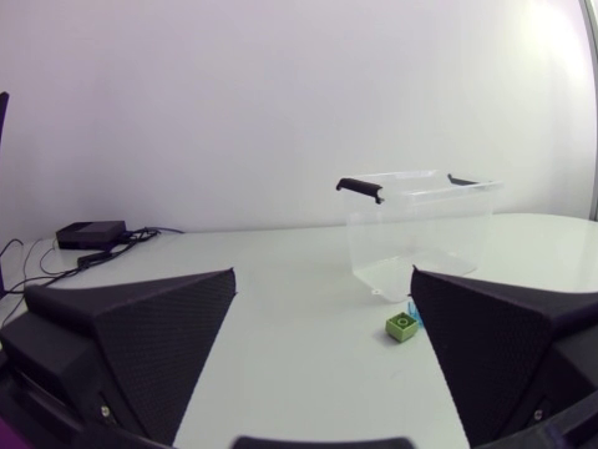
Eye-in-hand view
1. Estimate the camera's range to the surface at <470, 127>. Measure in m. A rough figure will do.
0.74
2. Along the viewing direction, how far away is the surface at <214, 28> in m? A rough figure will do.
0.64
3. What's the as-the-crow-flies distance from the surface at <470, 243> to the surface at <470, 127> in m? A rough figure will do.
0.51
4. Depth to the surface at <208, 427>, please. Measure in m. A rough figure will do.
0.22
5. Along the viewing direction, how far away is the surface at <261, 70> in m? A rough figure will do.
0.69
